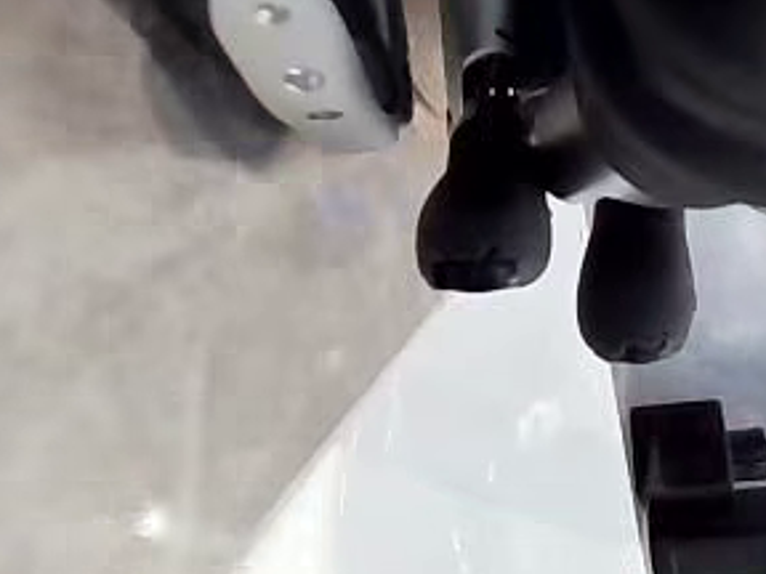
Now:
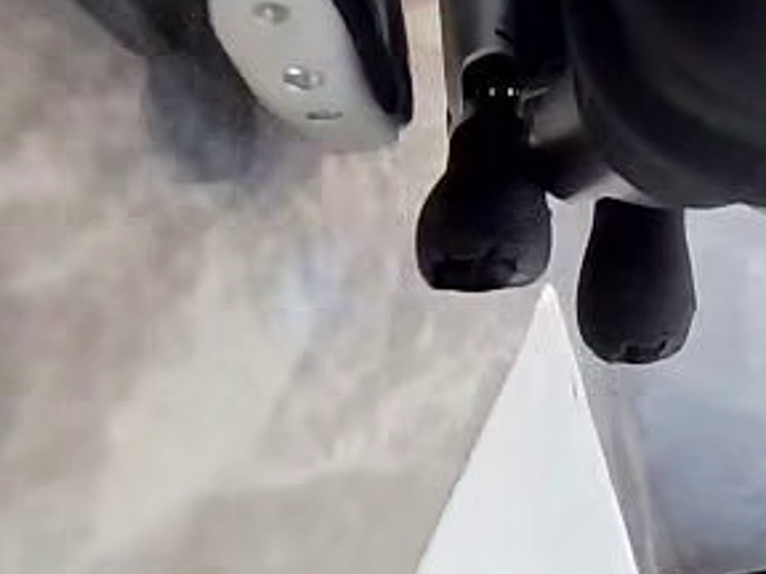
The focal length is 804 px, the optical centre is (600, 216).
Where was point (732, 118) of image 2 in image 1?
on the gripper
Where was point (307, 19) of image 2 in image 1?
on the gripper
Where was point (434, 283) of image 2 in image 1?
on the gripper
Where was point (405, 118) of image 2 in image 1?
on the gripper
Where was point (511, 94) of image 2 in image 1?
on the gripper
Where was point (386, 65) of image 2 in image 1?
on the gripper
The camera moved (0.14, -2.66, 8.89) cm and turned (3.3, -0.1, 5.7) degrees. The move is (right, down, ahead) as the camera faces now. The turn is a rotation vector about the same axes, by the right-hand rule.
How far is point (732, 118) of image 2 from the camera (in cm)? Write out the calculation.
Same point in image 1: it moves with the camera, so can't triangulate
Estimated depth: about 7.0 cm
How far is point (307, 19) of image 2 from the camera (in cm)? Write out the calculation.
Same point in image 1: it moves with the camera, so can't triangulate
Estimated depth: about 9.8 cm
